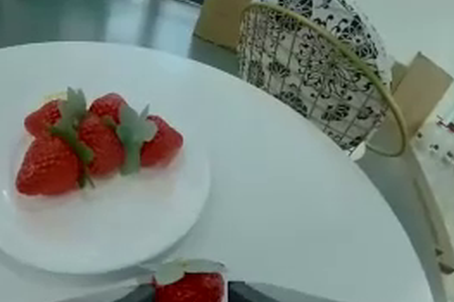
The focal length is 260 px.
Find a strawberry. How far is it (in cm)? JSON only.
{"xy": [95, 133], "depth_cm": 14.1}
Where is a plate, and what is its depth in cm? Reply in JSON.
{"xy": [118, 223], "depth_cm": 13.1}
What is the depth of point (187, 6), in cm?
286.5
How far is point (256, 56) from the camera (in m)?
0.585
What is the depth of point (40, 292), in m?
0.103
